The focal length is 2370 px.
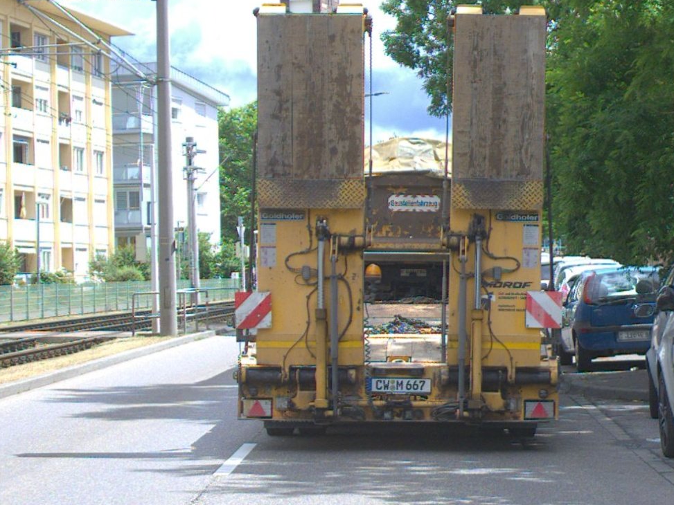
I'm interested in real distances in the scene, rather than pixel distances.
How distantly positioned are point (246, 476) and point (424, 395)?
2.34 meters

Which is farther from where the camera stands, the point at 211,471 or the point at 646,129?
the point at 646,129

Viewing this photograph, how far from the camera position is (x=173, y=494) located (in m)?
15.4

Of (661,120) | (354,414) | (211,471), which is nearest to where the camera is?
(211,471)

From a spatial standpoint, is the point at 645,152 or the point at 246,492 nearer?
the point at 246,492

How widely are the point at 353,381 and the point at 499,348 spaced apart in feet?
3.79

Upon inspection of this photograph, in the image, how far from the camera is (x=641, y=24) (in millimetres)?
22322

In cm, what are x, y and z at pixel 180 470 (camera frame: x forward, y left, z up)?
(1715, 113, -157)

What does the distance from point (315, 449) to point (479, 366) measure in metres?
1.67

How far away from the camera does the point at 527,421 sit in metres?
18.3

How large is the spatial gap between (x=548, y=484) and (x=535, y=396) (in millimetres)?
2233

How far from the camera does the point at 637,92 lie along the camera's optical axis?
26446 mm

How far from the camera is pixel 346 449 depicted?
62.2ft

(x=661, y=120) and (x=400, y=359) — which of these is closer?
(x=400, y=359)

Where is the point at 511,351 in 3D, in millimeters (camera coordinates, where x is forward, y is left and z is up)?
(18145, -1335, -755)

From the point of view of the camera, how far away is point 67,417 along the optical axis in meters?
22.7

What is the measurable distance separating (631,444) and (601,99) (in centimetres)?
731

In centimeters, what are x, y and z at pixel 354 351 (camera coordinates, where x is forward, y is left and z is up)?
(1799, -13, -75)

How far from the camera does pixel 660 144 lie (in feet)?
82.8

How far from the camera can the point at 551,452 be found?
63.2 feet

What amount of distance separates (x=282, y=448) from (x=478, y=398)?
1598 millimetres

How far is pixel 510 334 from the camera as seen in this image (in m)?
18.2

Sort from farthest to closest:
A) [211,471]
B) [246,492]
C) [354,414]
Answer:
[354,414] > [211,471] > [246,492]
